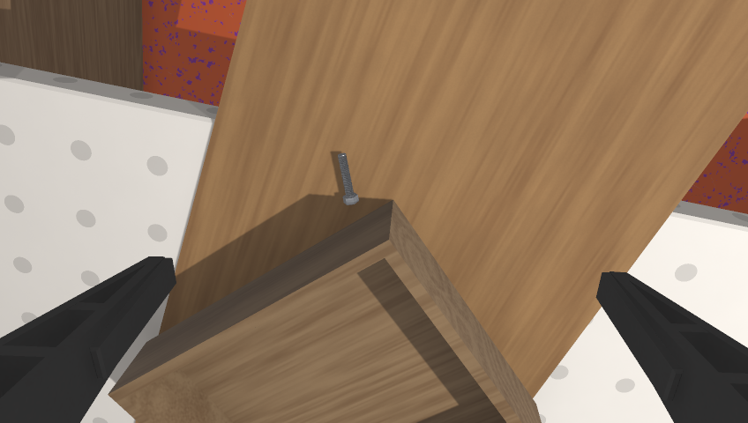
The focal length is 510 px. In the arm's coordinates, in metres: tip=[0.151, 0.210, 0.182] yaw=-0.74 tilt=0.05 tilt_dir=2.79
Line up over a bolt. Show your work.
Bolt: at (347, 181)
Spot straight below the gripper: (402, 108)
Offset right in the picture ≈ -0.029 m
Offset up in the picture ≈ -0.040 m
Picture right, in the arm's axes = (cos(yaw), sin(yaw)) = (cos(-0.74), sin(-0.74)) = (0.738, -0.674)
Picture up, in the arm's axes = (-sin(yaw), cos(yaw)) = (0.674, 0.738)
Move = offset right × picture right + offset up × picture up = -0.029 × (0.738, -0.674) + (-0.040) × (0.674, 0.738) = (-0.048, -0.010) m
Goal = tip + move = (0.151, 0.210) + (-0.048, -0.010) = (0.103, 0.200) m
Distance to move = √((-0.048)² + (-0.010)²) = 0.049 m
Already lined up (within 0.02 m)? 0.049 ≥ 0.02, so no
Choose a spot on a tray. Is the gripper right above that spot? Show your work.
Tray: at (332, 345)
Spot straight below the gripper: (402, 108)
Offset right in the picture ≈ -0.041 m
Offset up in the picture ≈ -0.160 m
Picture right, in the arm's axes = (cos(yaw), sin(yaw)) = (cos(-0.74), sin(-0.74)) = (0.738, -0.674)
Picture up, in the arm's axes = (-sin(yaw), cos(yaw)) = (0.674, 0.738)
Move = offset right × picture right + offset up × picture up = -0.041 × (0.738, -0.674) + (-0.160) × (0.674, 0.738) = (-0.138, -0.090) m
Goal = tip + move = (0.151, 0.210) + (-0.138, -0.090) = (0.013, 0.120) m
Distance to move = √((-0.138)² + (-0.090)²) = 0.165 m
Lined up (within 0.02 m)? 0.165 ≥ 0.02, so no
